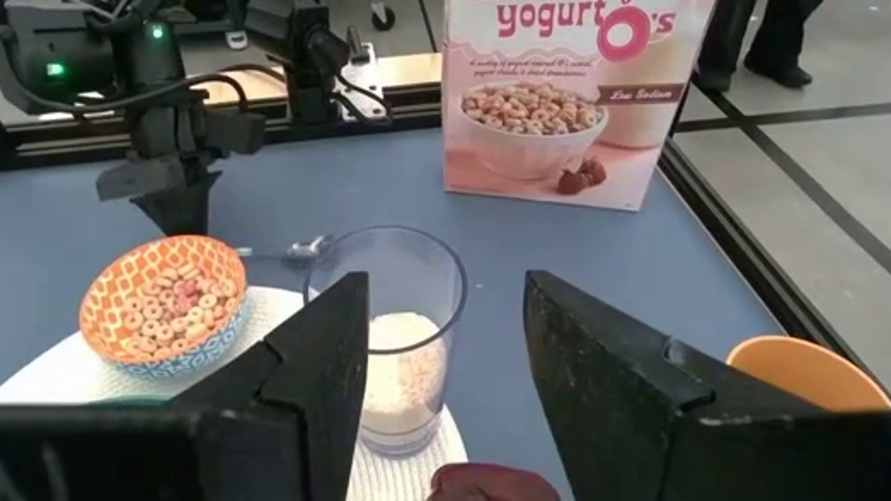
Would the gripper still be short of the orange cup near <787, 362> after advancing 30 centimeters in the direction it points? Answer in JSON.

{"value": false}

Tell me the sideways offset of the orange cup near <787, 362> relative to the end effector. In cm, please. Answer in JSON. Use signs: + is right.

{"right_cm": 20.9}

